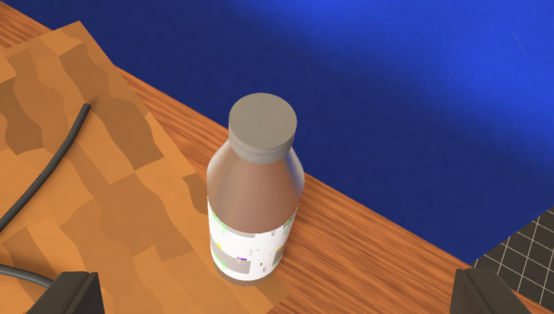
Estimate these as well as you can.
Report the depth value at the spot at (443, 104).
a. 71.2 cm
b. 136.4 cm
a. 71.2 cm
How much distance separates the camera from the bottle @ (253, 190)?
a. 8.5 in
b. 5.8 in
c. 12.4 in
a. 8.5 in
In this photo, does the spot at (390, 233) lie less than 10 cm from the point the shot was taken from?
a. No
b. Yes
a. No
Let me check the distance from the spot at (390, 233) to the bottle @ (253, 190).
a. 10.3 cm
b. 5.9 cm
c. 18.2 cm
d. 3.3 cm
c. 18.2 cm
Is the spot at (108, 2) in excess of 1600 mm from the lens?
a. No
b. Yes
a. No
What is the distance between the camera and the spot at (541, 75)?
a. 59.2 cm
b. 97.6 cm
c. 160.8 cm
a. 59.2 cm
